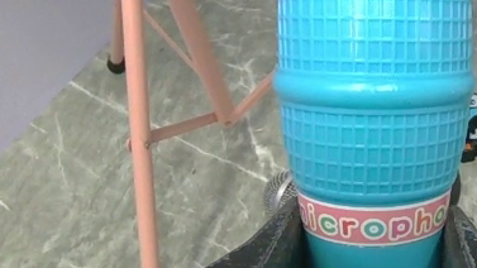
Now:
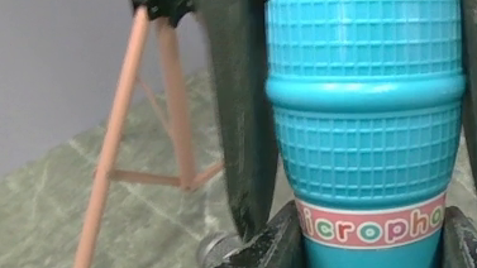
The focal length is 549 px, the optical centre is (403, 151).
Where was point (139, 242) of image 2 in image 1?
[193, 192]
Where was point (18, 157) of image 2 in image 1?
[22, 116]
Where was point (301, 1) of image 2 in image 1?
moved
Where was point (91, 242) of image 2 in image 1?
[151, 222]
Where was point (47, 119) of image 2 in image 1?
[38, 65]
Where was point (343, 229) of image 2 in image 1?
moved
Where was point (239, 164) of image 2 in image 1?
moved
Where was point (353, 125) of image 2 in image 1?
moved
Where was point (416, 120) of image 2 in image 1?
moved
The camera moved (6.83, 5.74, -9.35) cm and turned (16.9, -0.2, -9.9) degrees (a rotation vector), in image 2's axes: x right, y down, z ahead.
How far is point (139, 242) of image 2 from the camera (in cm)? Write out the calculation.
Match in image 1: (193, 192)
Lens distortion: small
Without the rotation = (193, 192) rotated by (-16.9, 0.2, 9.9) degrees = (164, 322)
Disparity in y = 322 - 242 = 80 px
Pixels from centre = 322 - 151 = 171 px
Depth = (focal length * move down - pixels from centre * move ahead) / disparity = (549 * 5.74 - 171 * (-9.35)) / 80 = (3151.26 - (-1598.85)) / 80 = 4750.11 / 80 = 59.4 cm
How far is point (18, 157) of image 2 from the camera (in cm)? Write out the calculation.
Match in image 1: (22, 116)
Lens distortion: too large to triangulate
Depth by eye: about 68.4 cm
